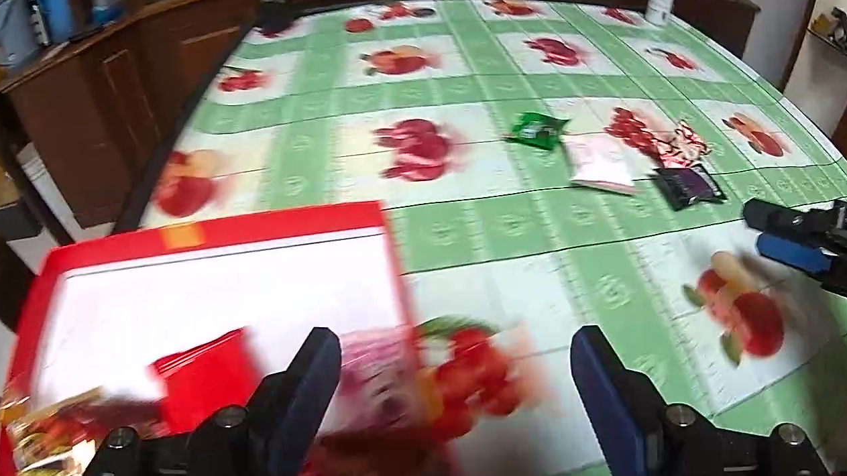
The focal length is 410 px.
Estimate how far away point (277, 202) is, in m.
0.290
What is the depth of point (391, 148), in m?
0.337
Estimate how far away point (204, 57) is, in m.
1.116
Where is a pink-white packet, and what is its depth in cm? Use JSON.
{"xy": [599, 164], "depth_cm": 30.9}
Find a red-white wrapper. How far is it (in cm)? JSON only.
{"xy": [683, 141], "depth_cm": 32.8}
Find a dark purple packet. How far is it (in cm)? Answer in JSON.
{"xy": [690, 186], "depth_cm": 29.4}
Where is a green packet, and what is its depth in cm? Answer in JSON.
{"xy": [536, 131], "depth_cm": 33.2}
